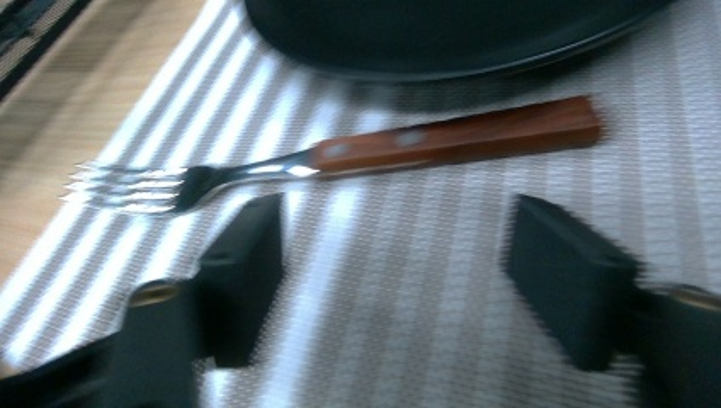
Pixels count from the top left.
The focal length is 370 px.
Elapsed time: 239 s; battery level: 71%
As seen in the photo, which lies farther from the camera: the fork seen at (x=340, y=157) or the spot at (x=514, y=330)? The fork seen at (x=340, y=157)
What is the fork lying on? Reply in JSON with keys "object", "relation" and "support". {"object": "fork", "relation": "on", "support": "striped placemat"}
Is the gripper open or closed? The gripper is open.
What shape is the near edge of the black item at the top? Its near edge is curved.
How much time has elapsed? The elapsed time is 239 s.
